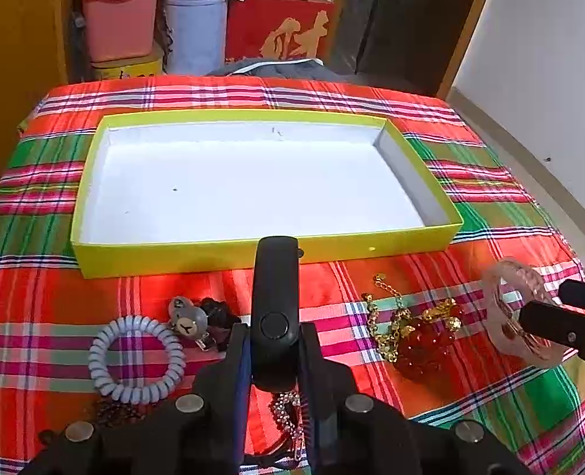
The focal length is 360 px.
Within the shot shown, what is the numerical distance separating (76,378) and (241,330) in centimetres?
12.0

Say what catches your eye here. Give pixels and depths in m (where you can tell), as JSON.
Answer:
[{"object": "bear clip", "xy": [189, 325], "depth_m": 0.183}, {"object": "yellow box", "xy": [212, 256], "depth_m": 0.213}, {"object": "pale coil hair tie", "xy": [136, 357]}, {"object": "black smartwatch band", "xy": [276, 298]}]

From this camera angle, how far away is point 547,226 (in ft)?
1.16

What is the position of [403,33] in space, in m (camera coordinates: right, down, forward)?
(0.641, -1.152, 1.753)

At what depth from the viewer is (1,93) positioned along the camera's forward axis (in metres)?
0.50

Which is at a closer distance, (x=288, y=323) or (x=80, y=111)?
(x=288, y=323)

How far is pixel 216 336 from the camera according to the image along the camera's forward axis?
19.8 cm

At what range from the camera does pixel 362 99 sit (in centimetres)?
45.4

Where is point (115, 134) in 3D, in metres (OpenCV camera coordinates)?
(-0.155, -0.091, 0.283)

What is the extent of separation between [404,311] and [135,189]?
0.712 feet

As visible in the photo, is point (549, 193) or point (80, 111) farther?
point (549, 193)

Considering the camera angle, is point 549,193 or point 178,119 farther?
point 549,193

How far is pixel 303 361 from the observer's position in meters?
0.10

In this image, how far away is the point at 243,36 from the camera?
101.9cm

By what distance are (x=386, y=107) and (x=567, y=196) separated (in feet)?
5.12

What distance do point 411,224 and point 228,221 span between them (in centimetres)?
15.4

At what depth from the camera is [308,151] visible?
337 mm

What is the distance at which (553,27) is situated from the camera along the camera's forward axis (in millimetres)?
1187
